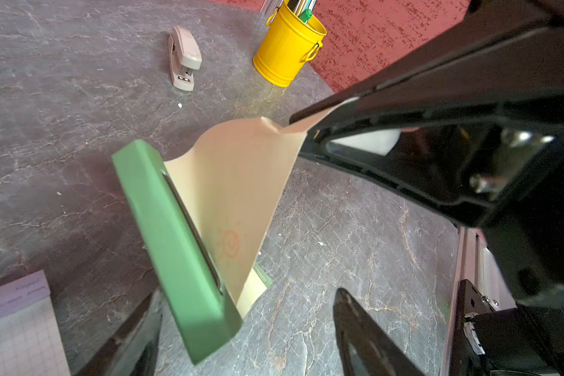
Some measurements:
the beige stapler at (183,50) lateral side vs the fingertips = Left
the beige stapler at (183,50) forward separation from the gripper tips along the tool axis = 0.285 meters
